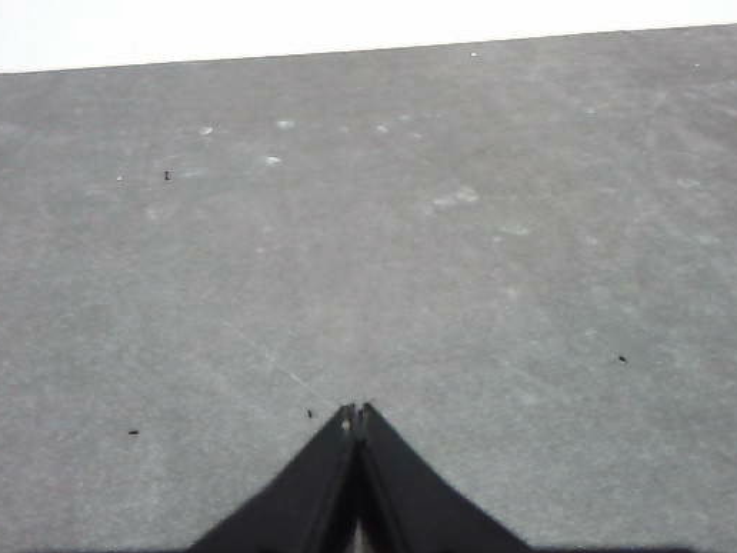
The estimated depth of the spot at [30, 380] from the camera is 0.29 m.
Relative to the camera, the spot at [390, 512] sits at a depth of 0.09 m.
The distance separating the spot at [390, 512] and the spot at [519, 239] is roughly 0.32 m.
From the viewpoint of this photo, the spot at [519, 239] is 0.39 m away.
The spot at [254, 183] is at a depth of 0.45 m.
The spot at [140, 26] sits 0.66 m from the camera.
